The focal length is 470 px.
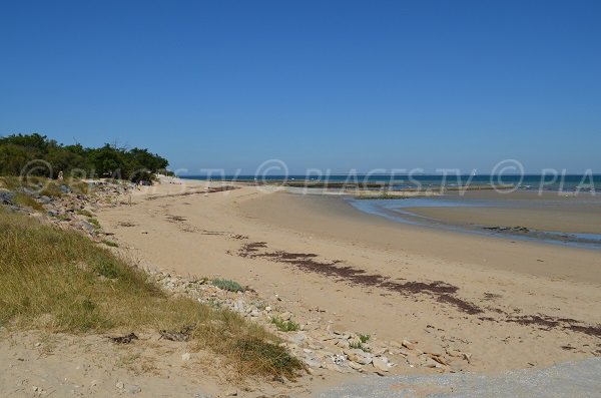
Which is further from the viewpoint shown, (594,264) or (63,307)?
(594,264)

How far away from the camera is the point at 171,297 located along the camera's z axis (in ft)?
25.7

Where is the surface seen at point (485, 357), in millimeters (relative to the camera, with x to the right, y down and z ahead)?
(2782, 2382, 7066)

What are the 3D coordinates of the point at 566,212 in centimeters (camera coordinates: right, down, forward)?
(1787, 87, 3155)

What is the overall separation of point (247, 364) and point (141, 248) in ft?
35.5

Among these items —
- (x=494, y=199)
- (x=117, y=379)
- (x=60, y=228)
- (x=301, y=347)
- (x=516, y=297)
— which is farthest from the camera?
(x=494, y=199)

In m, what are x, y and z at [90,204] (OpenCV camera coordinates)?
(-12.47, 0.30, 27.91)

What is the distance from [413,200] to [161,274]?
38934 mm

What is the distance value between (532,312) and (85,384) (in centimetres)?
830

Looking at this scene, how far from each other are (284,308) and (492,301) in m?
4.52

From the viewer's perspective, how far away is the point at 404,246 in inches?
680

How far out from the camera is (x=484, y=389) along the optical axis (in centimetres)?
504

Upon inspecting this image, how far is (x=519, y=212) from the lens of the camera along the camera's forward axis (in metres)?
32.2

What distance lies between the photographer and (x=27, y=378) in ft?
13.6

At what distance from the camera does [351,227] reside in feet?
75.9

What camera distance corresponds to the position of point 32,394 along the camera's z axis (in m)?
3.95

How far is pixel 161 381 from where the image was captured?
445 cm

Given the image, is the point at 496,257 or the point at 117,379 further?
the point at 496,257

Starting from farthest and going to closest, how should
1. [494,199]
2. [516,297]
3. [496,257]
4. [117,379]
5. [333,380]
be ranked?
[494,199], [496,257], [516,297], [333,380], [117,379]

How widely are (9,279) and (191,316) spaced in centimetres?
253

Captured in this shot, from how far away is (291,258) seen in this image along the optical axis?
574 inches

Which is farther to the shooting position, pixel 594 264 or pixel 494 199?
pixel 494 199

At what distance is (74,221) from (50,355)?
530 inches
